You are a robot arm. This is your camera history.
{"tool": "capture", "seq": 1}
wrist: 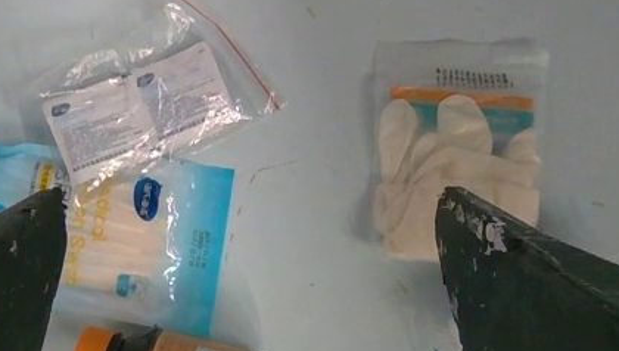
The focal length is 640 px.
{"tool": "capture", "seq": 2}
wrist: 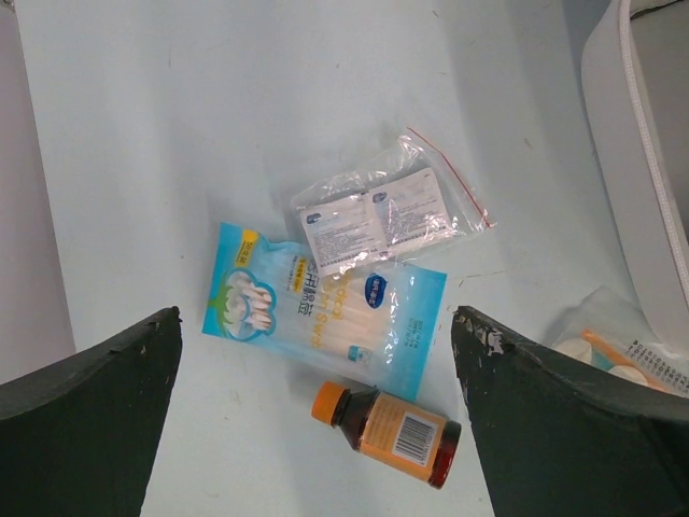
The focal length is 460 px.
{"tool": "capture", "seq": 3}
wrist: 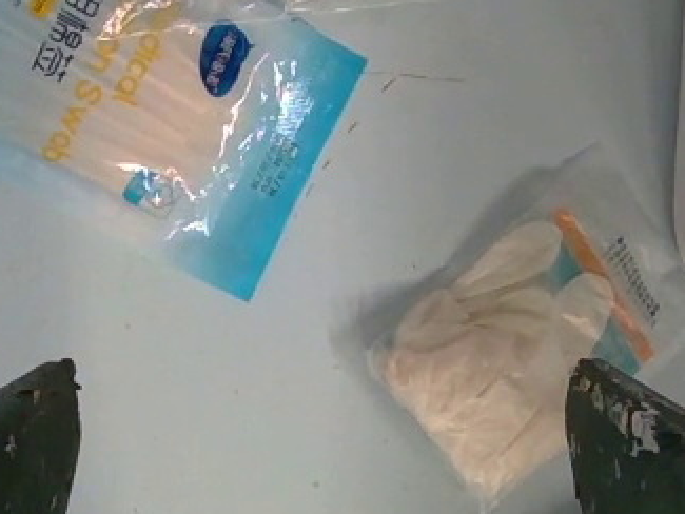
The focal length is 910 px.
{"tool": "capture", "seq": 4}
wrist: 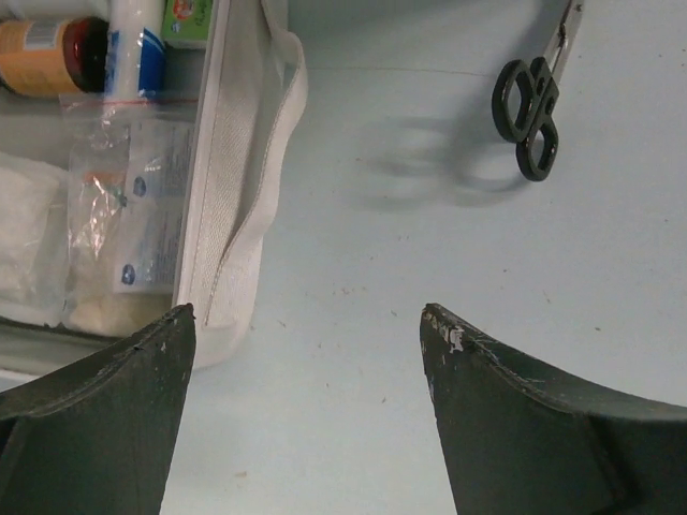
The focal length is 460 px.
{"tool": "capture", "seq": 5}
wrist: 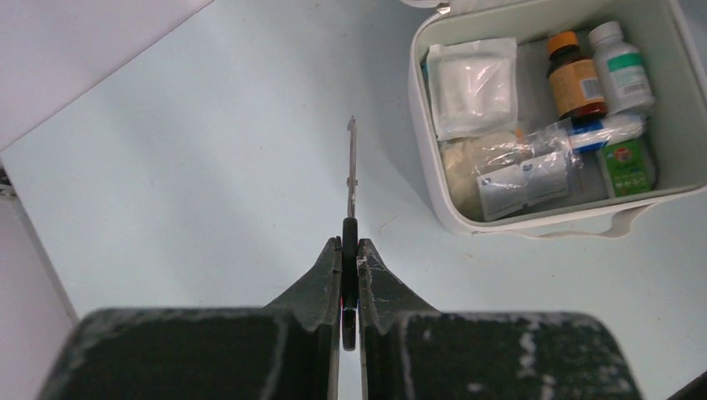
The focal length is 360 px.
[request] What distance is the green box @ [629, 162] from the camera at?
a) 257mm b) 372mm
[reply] b
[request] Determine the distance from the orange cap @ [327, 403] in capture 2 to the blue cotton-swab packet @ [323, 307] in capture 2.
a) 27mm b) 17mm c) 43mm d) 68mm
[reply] d
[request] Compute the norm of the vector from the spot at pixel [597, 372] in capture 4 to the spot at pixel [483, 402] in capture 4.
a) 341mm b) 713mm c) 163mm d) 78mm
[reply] c
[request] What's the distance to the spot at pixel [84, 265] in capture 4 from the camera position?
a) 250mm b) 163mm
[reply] a
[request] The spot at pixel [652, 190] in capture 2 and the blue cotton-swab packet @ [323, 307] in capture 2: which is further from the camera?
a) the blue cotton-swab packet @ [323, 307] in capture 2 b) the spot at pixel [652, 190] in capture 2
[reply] a
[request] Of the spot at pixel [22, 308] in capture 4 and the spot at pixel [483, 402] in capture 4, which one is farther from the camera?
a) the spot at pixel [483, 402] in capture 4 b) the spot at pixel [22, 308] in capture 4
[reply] b
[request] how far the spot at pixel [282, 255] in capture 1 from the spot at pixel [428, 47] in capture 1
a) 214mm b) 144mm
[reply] b
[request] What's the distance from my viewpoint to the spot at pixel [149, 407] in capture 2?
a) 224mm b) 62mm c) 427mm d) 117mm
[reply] d
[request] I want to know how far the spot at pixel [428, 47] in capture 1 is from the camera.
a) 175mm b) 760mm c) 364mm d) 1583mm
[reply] c
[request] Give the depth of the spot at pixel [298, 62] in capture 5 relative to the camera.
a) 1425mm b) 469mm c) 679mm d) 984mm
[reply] b
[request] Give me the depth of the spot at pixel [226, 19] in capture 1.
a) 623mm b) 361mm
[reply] b
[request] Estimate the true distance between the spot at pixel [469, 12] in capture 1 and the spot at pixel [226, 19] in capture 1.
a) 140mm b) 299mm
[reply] a
